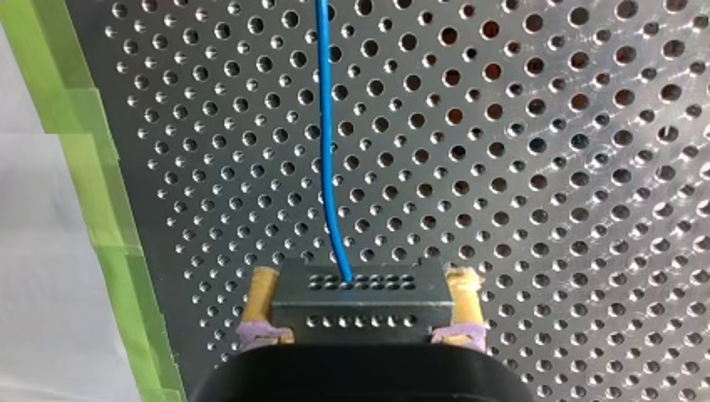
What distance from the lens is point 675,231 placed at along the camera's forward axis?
26.5 centimetres

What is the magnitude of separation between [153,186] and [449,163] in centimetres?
19.0

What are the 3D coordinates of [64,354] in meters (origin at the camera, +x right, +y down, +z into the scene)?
(-0.247, 0.118, 0.427)

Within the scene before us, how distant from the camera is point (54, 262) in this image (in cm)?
38.2

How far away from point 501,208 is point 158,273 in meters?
0.24

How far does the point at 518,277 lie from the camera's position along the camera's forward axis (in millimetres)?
295

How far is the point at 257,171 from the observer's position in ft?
1.02

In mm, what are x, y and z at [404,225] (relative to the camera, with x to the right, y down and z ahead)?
(28, 6, 298)

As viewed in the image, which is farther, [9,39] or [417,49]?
[9,39]

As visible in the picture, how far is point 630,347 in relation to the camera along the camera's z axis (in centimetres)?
29.7

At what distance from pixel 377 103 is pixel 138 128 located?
5.98 inches

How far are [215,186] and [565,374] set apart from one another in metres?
0.25

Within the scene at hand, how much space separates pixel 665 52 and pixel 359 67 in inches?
5.79

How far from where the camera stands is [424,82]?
0.26 meters

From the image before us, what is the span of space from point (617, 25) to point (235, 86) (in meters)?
0.20

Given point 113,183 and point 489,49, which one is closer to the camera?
point 489,49

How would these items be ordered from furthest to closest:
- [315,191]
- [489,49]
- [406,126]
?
1. [315,191]
2. [406,126]
3. [489,49]

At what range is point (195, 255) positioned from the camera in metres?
0.34

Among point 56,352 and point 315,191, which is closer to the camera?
point 315,191

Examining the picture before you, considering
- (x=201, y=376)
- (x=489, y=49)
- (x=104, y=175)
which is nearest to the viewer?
(x=489, y=49)

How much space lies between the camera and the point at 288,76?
0.912 ft

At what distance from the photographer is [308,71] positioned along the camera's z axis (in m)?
0.27

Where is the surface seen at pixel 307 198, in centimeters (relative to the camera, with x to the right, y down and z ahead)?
(-3.0, -1.0, 30.5)
